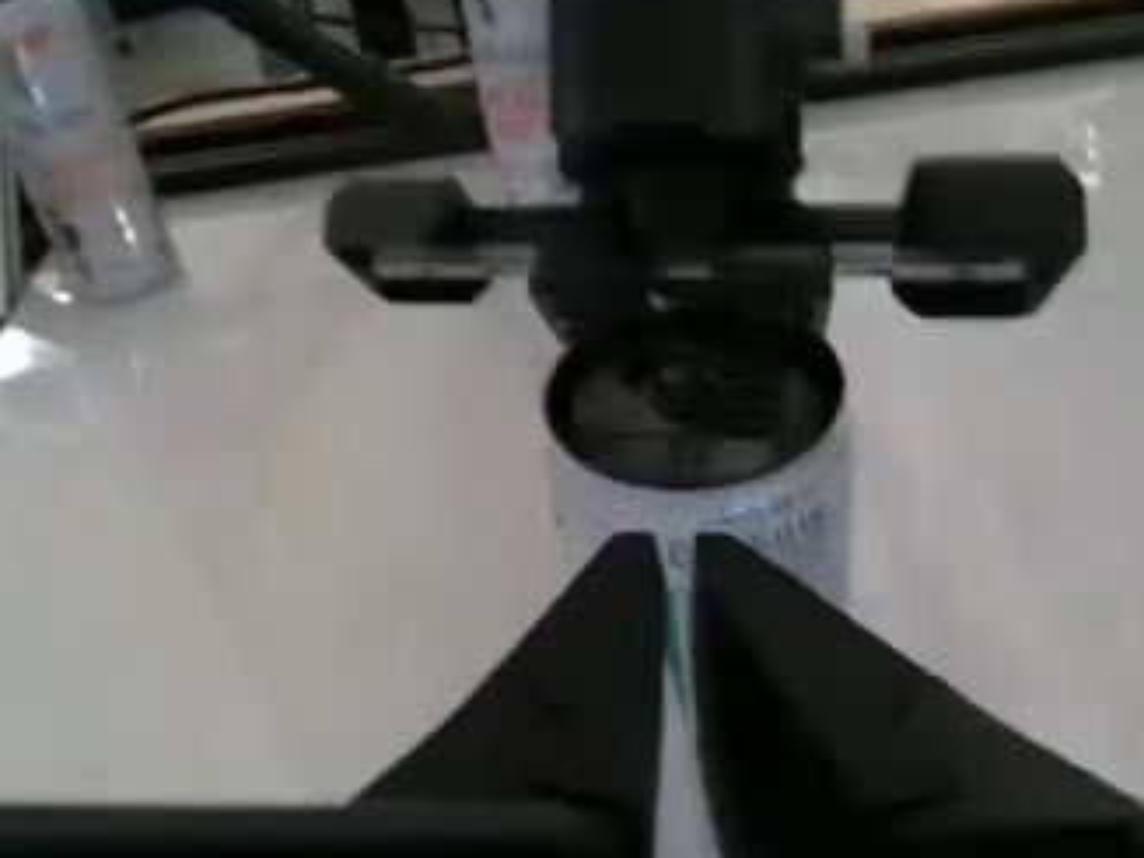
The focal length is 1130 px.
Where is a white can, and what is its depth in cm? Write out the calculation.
Pixel: (33, 43)
Edges: (20, 162), (124, 120)
Span in pixels = √((124 − 20)² + (162 − 120)²) = 112 px
Physical span ≈ 5.3 cm
Depth = focal length × physical span ÷ span in pixels = 1130 × 5.3 ÷ 112 = 53.5 cm
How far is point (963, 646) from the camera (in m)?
0.347
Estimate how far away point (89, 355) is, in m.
0.566
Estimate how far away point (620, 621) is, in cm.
8.2
